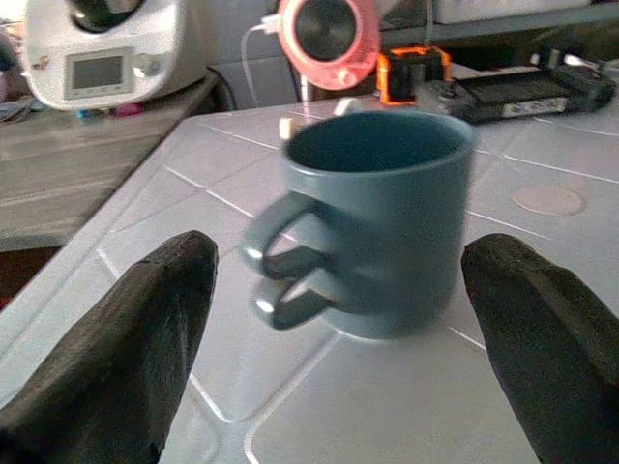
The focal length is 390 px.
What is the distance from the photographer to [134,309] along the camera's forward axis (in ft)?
0.210

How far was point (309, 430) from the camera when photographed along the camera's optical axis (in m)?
0.148

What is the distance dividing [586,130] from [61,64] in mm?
755

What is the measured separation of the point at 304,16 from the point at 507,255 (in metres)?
0.499

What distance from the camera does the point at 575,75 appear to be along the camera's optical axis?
40.8 centimetres

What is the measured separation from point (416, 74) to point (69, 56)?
56.9 cm

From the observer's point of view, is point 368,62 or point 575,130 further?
point 368,62

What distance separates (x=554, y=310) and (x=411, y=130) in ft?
0.466

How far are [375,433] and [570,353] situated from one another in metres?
0.100

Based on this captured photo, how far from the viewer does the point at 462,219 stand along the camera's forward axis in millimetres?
164

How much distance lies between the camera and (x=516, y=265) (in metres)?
0.079

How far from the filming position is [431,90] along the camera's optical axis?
425mm

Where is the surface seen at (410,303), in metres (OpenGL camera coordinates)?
(0.043, -0.032, -0.163)

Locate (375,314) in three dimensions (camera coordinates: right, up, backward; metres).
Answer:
(0.029, -0.038, -0.168)

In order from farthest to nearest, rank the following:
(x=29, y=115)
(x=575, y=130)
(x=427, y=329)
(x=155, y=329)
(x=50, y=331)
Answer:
(x=29, y=115) > (x=575, y=130) > (x=50, y=331) > (x=427, y=329) > (x=155, y=329)

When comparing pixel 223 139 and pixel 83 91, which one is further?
pixel 83 91

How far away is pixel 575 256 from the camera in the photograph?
0.217 metres

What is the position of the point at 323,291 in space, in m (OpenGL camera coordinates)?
(0.007, -0.028, -0.170)

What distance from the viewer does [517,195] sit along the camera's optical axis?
279 millimetres

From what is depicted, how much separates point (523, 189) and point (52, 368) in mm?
305

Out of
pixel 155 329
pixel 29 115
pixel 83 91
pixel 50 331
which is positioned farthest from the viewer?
pixel 29 115

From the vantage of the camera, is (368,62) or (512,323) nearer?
(512,323)

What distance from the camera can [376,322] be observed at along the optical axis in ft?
0.562
